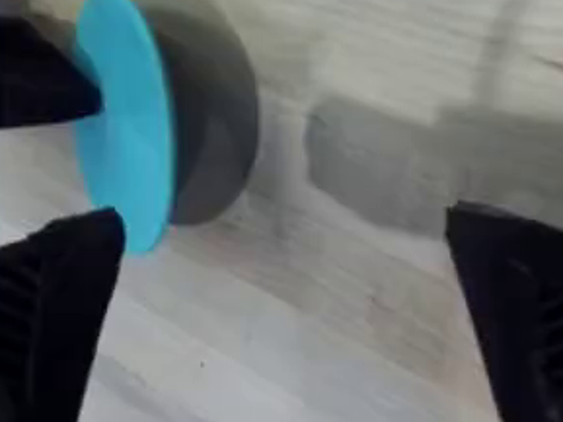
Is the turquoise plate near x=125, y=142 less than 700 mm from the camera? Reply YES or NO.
YES.
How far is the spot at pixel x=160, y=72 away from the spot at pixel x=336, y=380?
The segment joining the spot at pixel x=160, y=72 and the spot at pixel x=336, y=380 has a length of 154 mm.
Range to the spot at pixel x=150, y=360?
From the lens, the spot at pixel x=150, y=360 is about 384 mm away.
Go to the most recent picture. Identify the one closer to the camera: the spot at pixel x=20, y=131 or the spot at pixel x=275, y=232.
Checking the spot at pixel x=20, y=131 against the spot at pixel x=275, y=232, the one with less depth is the spot at pixel x=275, y=232.
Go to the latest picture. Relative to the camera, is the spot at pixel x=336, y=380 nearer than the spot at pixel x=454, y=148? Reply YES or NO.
NO.
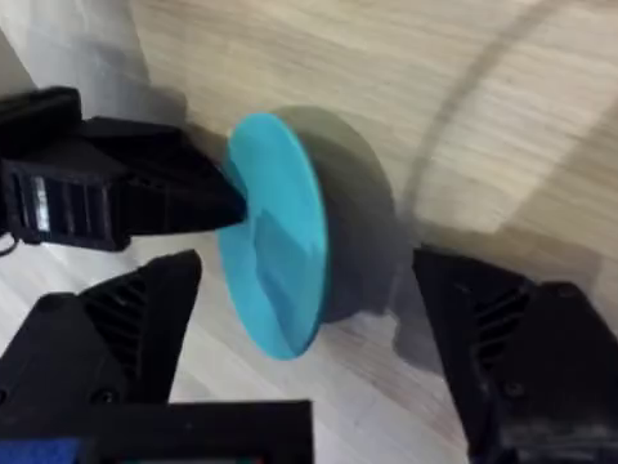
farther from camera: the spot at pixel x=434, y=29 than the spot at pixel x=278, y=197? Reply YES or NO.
NO.
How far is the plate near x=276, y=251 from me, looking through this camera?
The plate near x=276, y=251 is at a depth of 219 mm.
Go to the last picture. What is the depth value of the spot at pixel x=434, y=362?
The camera is separated from the spot at pixel x=434, y=362 by 219 mm.
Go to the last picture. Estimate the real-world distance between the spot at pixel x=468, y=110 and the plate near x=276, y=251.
Straight-line distance, the spot at pixel x=468, y=110 to the plate near x=276, y=251: 102 mm.
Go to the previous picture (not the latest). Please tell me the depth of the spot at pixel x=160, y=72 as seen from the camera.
The distance from the camera to the spot at pixel x=160, y=72 is 269 mm.
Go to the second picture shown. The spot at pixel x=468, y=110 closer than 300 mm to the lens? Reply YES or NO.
YES.
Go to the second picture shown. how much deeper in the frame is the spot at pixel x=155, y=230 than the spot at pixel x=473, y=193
The depth gap between the spot at pixel x=473, y=193 and the farther spot at pixel x=155, y=230 is 32 mm.
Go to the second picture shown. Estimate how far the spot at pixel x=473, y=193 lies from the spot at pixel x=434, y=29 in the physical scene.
The Euclidean distance from the spot at pixel x=434, y=29 to the spot at pixel x=473, y=193 measures 65 mm.
